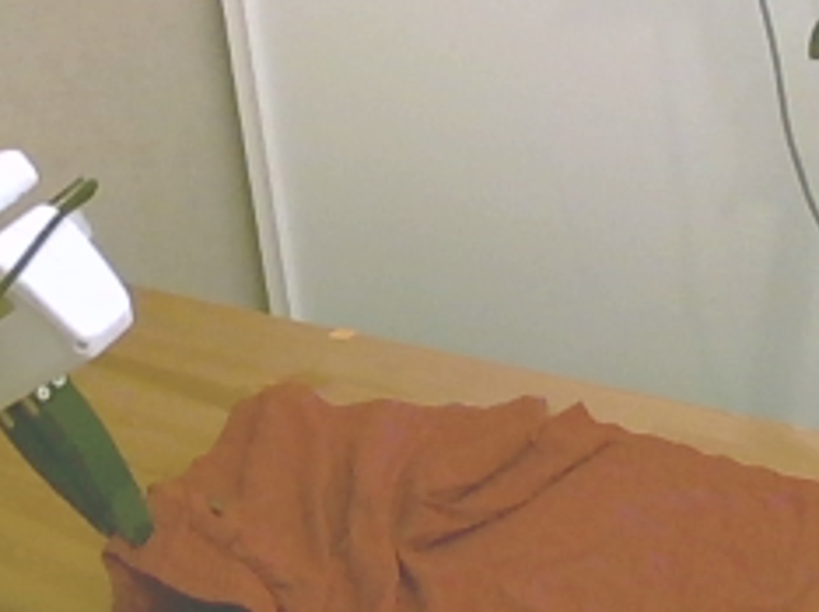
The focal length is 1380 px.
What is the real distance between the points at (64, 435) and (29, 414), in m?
0.023
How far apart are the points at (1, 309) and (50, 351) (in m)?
0.032
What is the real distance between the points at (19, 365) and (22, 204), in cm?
8.0
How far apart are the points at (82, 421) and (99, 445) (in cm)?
1.6
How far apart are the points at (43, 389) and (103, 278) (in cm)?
8.1
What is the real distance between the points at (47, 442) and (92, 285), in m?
0.113
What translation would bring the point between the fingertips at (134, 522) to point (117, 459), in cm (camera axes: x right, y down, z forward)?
-0.8, -3.5, -0.7
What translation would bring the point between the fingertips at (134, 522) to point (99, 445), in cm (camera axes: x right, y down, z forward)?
-1.6, -4.3, -1.3
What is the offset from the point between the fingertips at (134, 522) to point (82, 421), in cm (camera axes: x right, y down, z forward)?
-2.4, -5.7, -1.7
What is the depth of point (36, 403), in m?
0.697
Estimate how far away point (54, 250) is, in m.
0.646
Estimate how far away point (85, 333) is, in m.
0.637
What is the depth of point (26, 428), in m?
0.714
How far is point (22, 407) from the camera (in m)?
0.706
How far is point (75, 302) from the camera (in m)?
0.638
